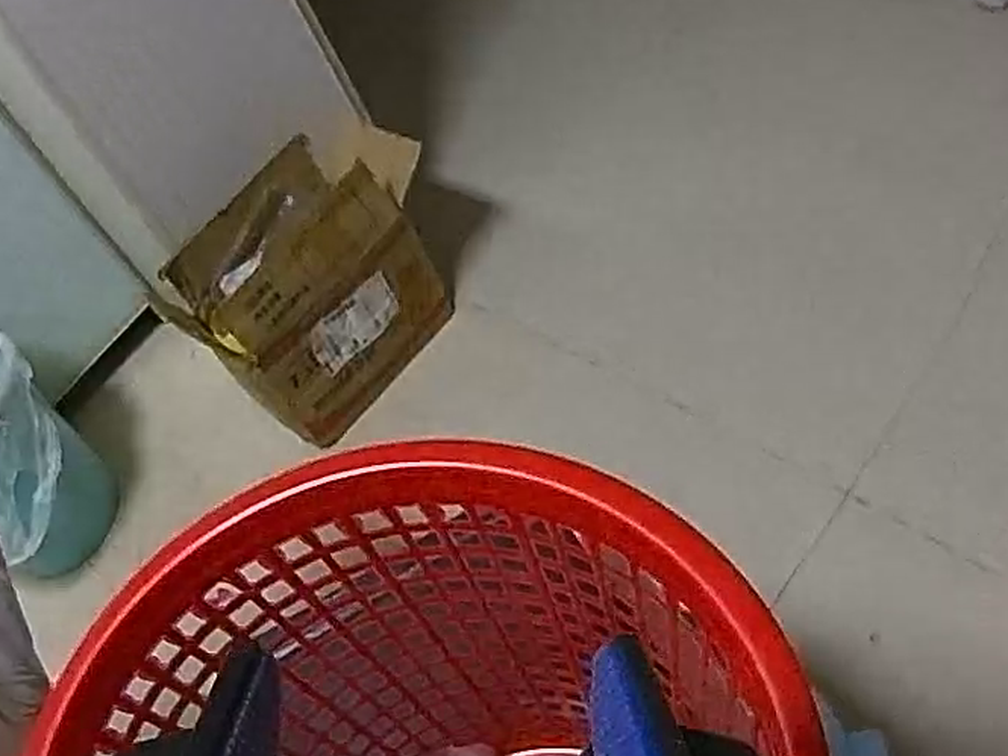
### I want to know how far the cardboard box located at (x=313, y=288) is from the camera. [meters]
roughly 1.053 m

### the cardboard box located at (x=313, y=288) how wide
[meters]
roughly 0.304 m

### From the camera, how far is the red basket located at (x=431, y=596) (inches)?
roughly 11.1 in

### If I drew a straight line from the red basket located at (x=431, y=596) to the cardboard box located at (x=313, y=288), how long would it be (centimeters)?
roughly 81.4 cm

